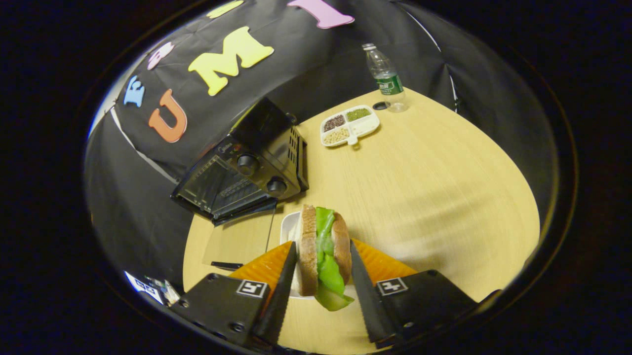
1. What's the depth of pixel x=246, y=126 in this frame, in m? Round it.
Approximately 0.24 m.
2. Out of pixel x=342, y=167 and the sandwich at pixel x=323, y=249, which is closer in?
The nearer one is the sandwich at pixel x=323, y=249.
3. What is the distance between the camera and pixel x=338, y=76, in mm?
That's 493 mm.
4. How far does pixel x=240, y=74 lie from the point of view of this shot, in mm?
Close to 447 mm.
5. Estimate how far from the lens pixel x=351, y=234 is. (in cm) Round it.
The depth is 22 cm.
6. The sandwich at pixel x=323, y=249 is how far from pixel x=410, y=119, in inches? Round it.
Around 14 in.
